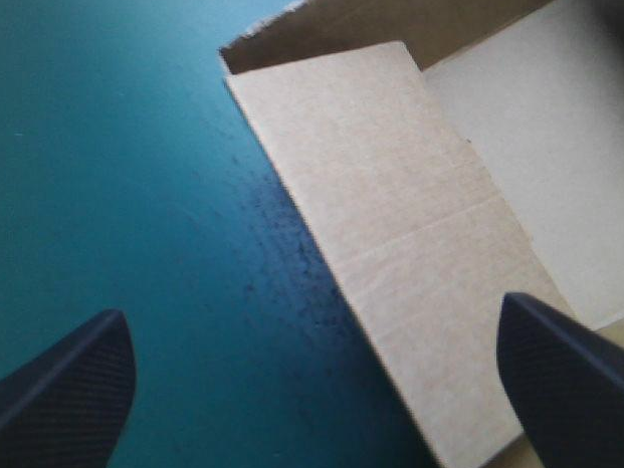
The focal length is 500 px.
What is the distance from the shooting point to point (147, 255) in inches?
12.56

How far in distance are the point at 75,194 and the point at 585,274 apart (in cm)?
31.6

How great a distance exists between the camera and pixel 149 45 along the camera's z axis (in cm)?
33.6

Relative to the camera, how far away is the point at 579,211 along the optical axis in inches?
11.32

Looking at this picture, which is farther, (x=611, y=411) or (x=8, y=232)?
(x=8, y=232)

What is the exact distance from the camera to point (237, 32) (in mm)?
328

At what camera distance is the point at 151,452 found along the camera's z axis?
0.994ft

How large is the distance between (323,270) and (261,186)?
0.07m

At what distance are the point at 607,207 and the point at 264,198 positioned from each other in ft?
0.65

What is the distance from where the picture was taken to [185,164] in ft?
1.06

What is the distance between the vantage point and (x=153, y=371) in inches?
12.17

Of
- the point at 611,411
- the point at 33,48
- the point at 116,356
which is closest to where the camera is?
the point at 611,411

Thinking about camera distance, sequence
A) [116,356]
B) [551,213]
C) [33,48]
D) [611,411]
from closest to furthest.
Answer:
[611,411]
[116,356]
[551,213]
[33,48]

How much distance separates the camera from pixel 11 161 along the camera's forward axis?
33.9 centimetres

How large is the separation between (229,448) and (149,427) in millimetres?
51

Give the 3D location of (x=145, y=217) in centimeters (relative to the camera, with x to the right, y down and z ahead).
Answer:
(-10.8, -1.1, 32.2)

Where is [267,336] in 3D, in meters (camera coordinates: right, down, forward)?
(-0.027, 0.062, 0.302)

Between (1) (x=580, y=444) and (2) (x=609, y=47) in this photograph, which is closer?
(1) (x=580, y=444)

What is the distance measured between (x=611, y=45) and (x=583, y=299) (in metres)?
0.15

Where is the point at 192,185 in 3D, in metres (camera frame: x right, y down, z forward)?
(-0.078, -0.032, 0.321)

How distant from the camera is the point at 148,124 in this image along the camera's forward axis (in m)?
0.33

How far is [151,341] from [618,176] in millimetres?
293

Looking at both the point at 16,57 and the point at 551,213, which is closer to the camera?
the point at 551,213
